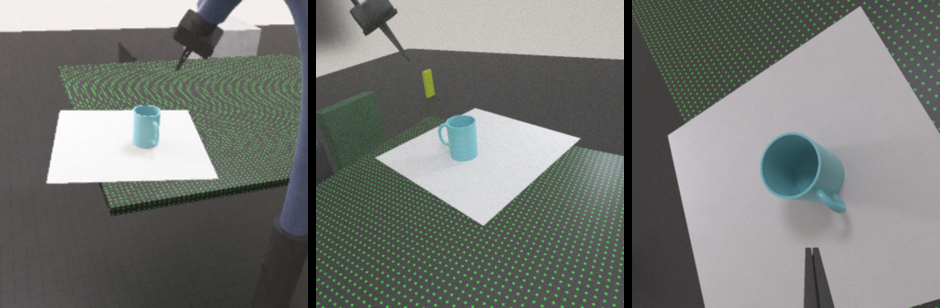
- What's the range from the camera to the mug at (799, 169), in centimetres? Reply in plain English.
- It's about 45.1 centimetres away.
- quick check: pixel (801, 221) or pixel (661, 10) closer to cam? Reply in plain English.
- Pixel (801, 221) is the nearer one.
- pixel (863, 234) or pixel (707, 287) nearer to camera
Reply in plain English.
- Pixel (863, 234) is nearer the lens.
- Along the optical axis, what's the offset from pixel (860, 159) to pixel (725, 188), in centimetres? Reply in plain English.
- 10.0 centimetres behind.
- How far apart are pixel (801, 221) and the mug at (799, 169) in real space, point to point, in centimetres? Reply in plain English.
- Roughly 8.1 centimetres in a straight line.
